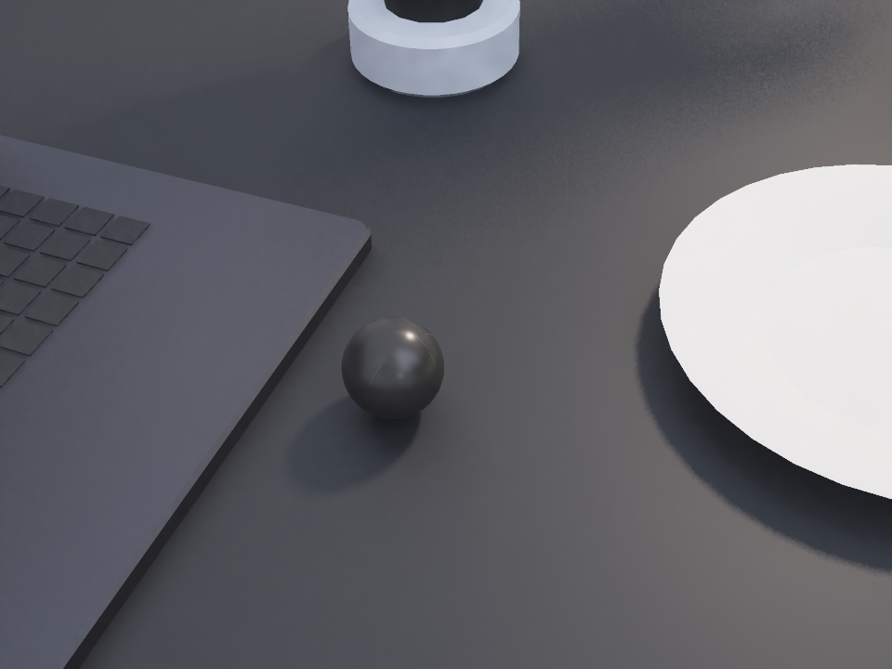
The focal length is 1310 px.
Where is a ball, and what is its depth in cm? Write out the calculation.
Location: (392, 367)
Endpoints: (357, 331), (429, 403)
Size in pixels = sqrt((429 - 357)**2 + (403 - 331)**2) = 102 px
Physical size ~ 3.9 cm
Distance from the camera = focal length * physical size / size in pixels = 1310 * 3.9 / 102 = 50.1 cm
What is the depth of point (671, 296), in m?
0.54
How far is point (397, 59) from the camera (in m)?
0.67
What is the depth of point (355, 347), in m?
0.49
